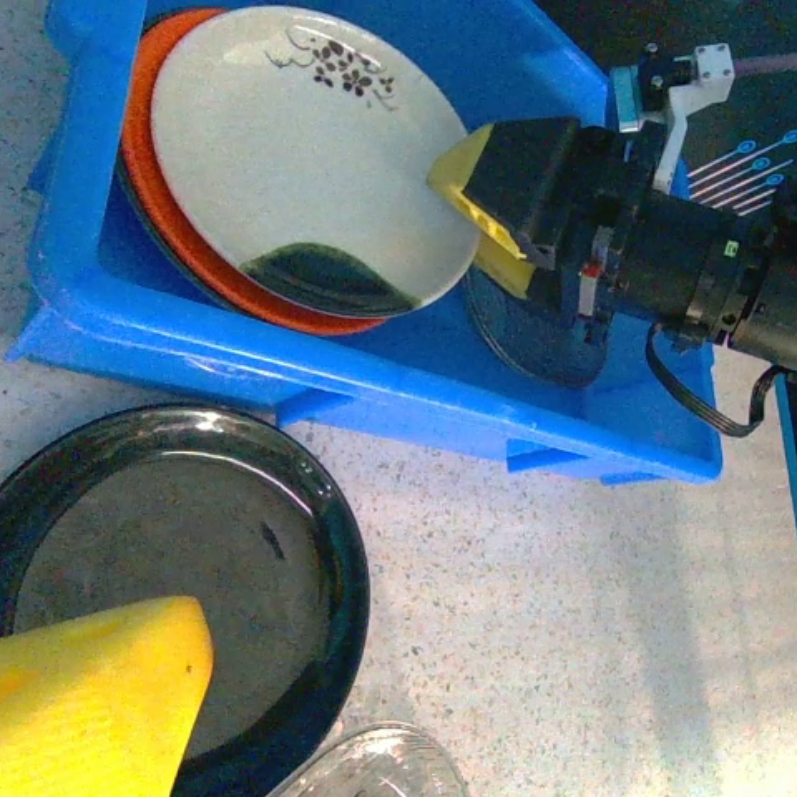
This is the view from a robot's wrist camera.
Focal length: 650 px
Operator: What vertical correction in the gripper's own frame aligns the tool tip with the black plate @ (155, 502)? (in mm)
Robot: down: 71 mm
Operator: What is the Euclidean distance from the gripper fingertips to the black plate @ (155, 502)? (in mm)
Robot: 195 mm
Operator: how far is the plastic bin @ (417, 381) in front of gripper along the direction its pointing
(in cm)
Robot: 13.6 cm
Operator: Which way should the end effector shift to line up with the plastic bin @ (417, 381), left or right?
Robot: left
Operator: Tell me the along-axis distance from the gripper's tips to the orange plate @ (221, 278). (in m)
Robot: 0.173 m
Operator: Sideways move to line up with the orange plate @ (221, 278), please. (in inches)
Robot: left: 4.4 in
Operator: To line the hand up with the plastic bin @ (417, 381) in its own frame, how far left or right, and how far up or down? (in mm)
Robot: left: 31 mm, down: 25 mm
